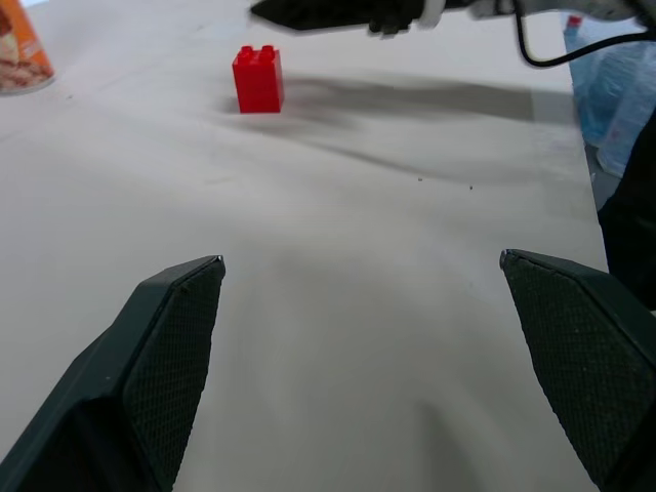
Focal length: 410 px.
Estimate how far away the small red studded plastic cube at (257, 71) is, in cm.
28.2
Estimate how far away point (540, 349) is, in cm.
8.4
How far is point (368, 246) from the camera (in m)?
0.191
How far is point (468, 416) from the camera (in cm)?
12.9
